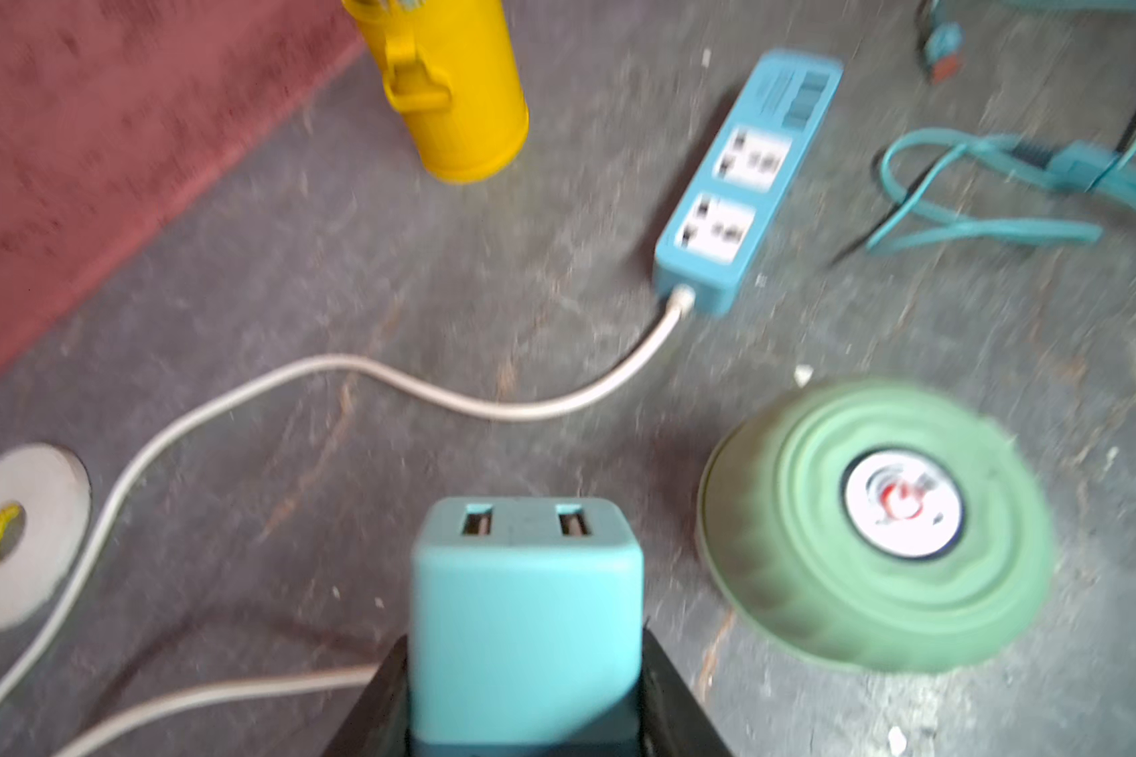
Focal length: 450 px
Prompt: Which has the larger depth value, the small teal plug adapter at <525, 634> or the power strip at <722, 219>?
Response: the power strip

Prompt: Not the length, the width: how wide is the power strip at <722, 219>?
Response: 2 inches

